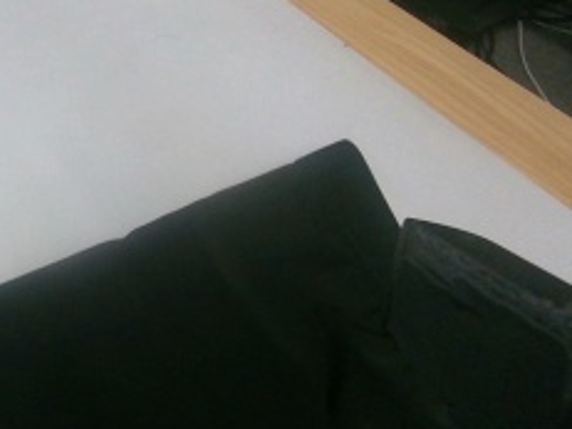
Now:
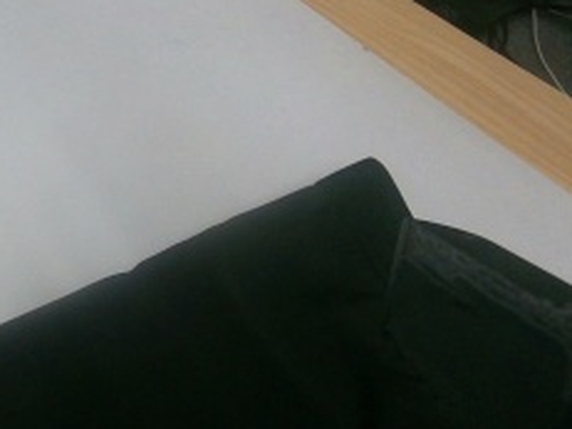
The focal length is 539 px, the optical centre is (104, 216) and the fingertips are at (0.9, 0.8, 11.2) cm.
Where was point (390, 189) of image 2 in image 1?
[363, 170]
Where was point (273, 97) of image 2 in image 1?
[258, 87]
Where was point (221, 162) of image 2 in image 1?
[208, 144]
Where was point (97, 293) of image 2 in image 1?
[93, 259]
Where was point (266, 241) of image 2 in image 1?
[247, 213]
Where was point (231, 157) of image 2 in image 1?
[217, 139]
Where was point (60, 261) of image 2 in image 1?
[58, 227]
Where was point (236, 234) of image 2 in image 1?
[221, 208]
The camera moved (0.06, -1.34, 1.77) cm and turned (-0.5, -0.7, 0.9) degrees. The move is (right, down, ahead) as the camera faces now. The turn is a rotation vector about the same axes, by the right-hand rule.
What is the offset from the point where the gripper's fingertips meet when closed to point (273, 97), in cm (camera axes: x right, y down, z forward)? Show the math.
Match in image 1: (258, 87)
Lens distortion: small
With the camera's turn undone = (258, 87) rotated by (0.5, 0.7, -0.9) degrees = (263, 79)
Disparity in y = 79 - 97 = -18 px
Pixels from centre = 79 - 216 = -137 px
Depth = (focal length * move down - pixels from centre * move ahead) / disparity = (539 * (-1.34) - (-137) * 1.77) / (-18) = (-722.26 - (-242.49)) / (-18) = -479.77 / (-18) = 26.7 cm
Right of the camera = (x - centre x) * depth / focal length = (273 - 104) * 26.7 / 539 = 8.4 cm
Down from the camera = (y - centre y) * depth / focal length = (97 - 216) * 26.7 / 539 = -5.9 cm
From the fingertips = (right, down, depth) - fingertips = (8.4, -5.9, 26.7) - (0.9, 0.8, 11.2) = (7.5, -6.7, 15.5) cm
If I closed now, would that point be between the fingertips? no
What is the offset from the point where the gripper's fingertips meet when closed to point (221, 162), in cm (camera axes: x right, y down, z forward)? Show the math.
Match in image 1: (208, 144)
Lens distortion: small
With the camera's turn undone = (208, 144) rotated by (0.5, 0.7, -0.9) degrees = (214, 137)
Disparity in y = 137 - 162 = -25 px
Pixels from centre = 137 - 216 = -79 px
Depth = (focal length * move down - pixels from centre * move ahead) / disparity = (539 * (-1.34) - (-79) * 1.77) / (-25) = (-722.26 - (-139.83)) / (-25) = -582.43 / (-25) = 23.3 cm
Right of the camera = (x - centre x) * depth / focal length = (221 - 104) * 23.3 / 539 = 5.1 cm
Down from the camera = (y - centre y) * depth / focal length = (162 - 216) * 23.3 / 539 = -2.3 cm
From the fingertips = (right, down, depth) - fingertips = (5.1, -2.3, 23.3) - (0.9, 0.8, 11.2) = (4.2, -3.1, 12.1) cm
If I closed now, would that point be between the fingertips? no
